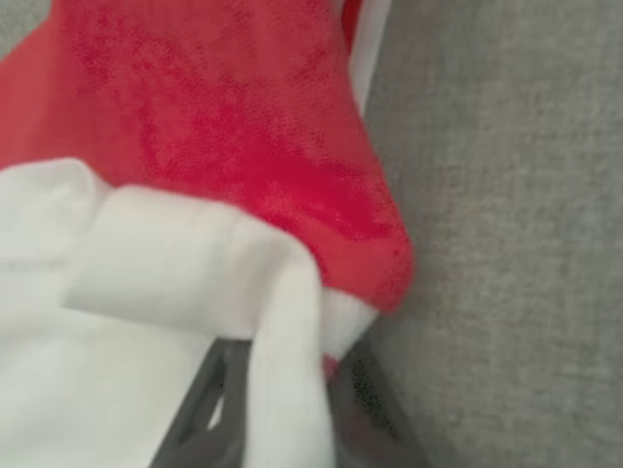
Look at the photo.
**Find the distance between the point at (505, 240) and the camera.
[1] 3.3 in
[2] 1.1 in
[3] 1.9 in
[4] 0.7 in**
1

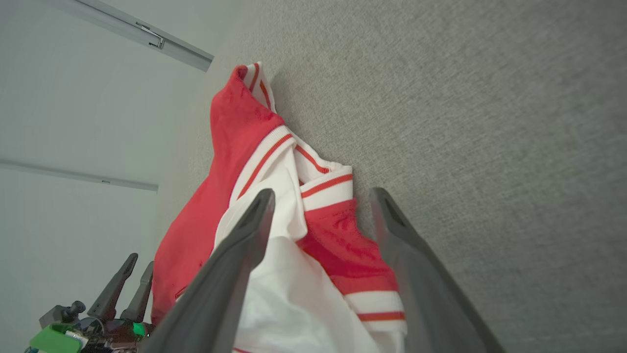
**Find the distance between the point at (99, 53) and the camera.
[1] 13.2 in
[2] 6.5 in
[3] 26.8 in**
3

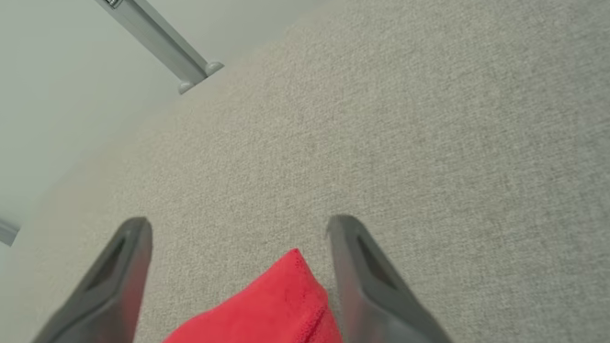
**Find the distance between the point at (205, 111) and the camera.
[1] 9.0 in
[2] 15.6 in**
2

